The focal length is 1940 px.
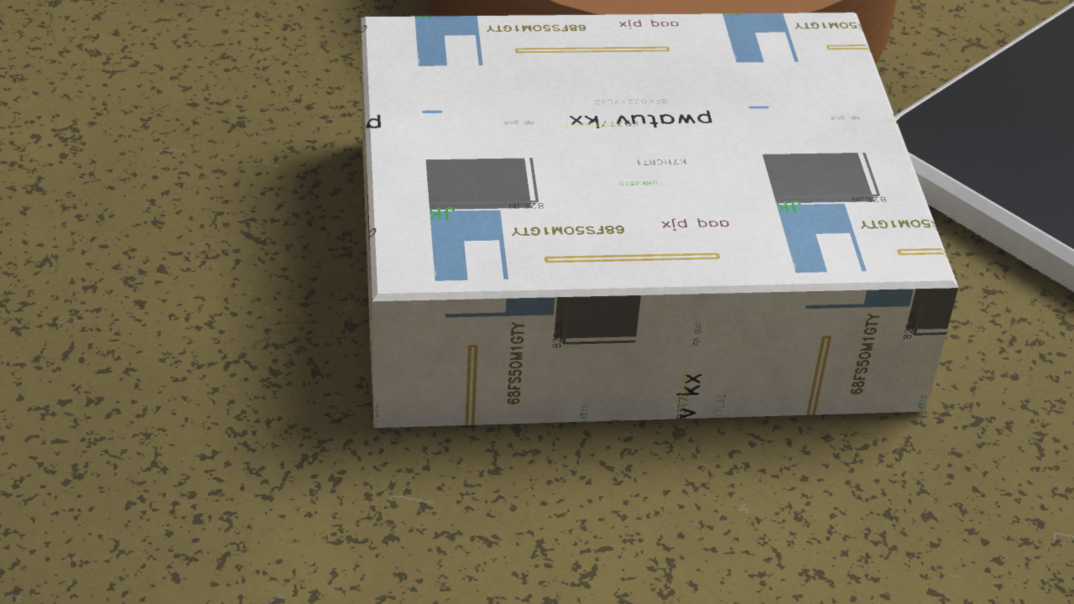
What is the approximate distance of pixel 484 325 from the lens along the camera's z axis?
0.292 m

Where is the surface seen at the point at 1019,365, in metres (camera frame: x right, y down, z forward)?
(0.081, 0.011, 0.324)

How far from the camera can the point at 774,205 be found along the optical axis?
307 millimetres

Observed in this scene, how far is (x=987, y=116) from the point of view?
36.2 centimetres

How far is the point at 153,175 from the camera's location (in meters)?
0.350

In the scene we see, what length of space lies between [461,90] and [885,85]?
3.90 inches

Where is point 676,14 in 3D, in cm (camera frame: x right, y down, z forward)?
(2.5, -5.1, 34.5)

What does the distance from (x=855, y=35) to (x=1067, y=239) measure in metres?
0.051

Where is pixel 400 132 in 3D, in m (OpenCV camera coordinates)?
(-0.022, -0.028, 0.316)

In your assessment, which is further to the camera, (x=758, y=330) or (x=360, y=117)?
(x=360, y=117)

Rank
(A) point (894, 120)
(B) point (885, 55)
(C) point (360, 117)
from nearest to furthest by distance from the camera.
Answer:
(A) point (894, 120)
(C) point (360, 117)
(B) point (885, 55)

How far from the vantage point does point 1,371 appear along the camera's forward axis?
0.311 metres

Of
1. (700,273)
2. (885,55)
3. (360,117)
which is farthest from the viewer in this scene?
(885,55)

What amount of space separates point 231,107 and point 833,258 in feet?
0.417

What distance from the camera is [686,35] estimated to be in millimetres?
341

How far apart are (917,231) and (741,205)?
28 millimetres

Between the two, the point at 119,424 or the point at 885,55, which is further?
the point at 885,55

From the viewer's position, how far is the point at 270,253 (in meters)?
0.335

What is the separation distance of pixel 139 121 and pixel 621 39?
0.303 feet

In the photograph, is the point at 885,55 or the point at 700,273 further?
the point at 885,55

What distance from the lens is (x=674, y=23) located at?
0.343 m

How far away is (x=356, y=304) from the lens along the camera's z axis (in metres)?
0.327
